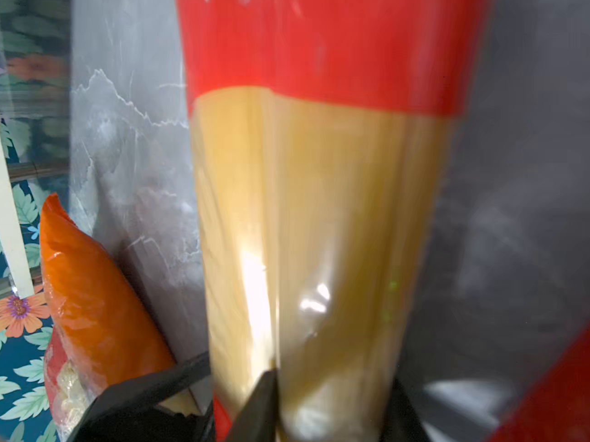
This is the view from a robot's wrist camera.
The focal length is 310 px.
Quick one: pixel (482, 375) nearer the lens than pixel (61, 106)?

yes

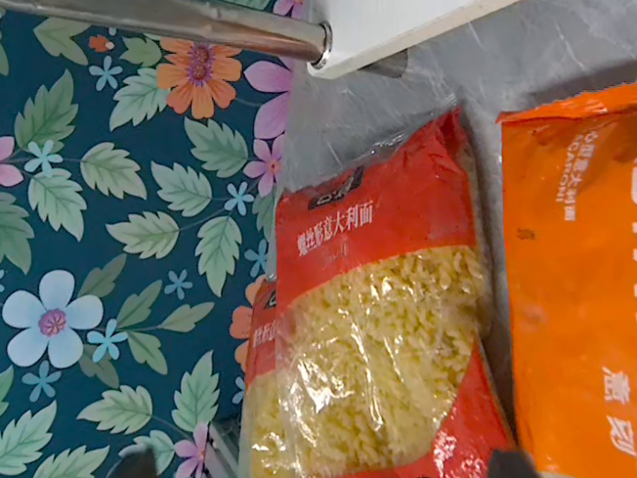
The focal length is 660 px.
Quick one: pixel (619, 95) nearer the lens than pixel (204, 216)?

yes

